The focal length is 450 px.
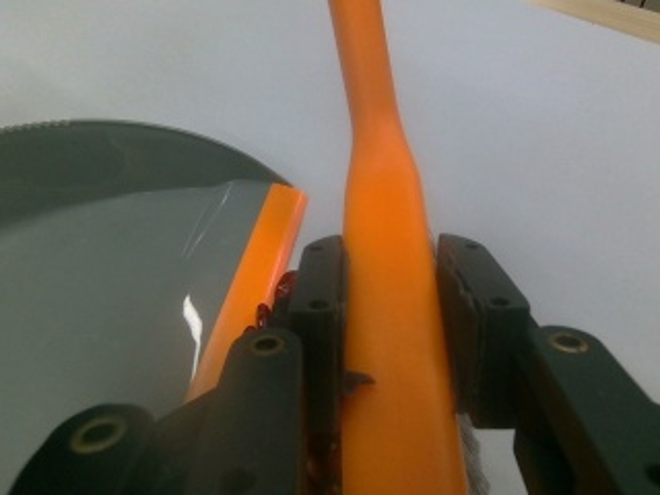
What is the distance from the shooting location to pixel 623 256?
17.8 centimetres

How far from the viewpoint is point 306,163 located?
0.724 feet

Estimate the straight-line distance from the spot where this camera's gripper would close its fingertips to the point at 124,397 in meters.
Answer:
0.10

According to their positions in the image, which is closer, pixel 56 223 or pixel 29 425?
pixel 29 425

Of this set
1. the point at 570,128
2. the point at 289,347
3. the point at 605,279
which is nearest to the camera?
the point at 289,347

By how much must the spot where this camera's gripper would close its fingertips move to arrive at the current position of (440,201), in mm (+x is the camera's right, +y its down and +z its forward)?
(36, -27, 90)

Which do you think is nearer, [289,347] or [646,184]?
[289,347]

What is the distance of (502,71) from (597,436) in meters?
0.26

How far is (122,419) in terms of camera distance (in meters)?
0.06

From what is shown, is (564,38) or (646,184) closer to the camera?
(646,184)

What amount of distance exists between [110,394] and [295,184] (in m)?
0.12

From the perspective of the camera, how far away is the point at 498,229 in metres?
0.19

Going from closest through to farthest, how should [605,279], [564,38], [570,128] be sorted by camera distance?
[605,279], [570,128], [564,38]

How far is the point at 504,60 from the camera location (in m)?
0.27

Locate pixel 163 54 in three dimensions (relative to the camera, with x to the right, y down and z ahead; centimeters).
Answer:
(-10.7, -12.4, 29.2)

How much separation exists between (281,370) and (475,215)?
0.15m

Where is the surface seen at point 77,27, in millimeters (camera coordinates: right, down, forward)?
(-176, -153, 319)

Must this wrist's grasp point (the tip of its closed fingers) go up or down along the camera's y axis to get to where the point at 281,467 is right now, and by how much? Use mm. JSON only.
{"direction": "down", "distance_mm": 17}

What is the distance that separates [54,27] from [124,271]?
240 mm

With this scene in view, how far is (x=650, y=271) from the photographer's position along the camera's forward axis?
17.4 cm

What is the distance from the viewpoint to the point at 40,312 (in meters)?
0.17

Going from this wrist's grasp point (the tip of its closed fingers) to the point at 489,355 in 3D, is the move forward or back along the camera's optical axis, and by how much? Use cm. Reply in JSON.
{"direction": "back", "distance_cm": 3.9}

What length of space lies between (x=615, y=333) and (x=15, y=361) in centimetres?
21.4

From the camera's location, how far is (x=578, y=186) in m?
0.20

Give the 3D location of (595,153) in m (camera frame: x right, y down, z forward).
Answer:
(0.133, -0.047, 0.218)

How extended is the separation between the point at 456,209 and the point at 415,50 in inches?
5.50

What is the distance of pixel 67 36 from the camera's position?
0.31m
